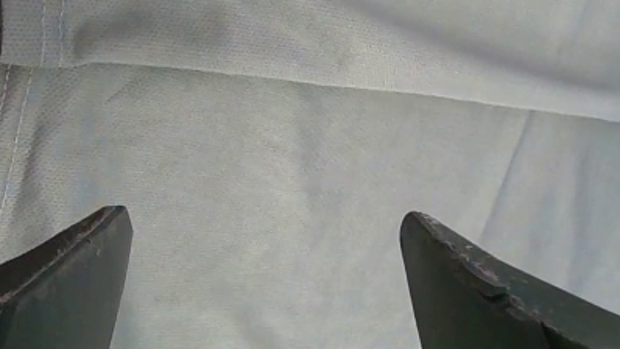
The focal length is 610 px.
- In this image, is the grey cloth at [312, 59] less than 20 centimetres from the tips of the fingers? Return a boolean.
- True
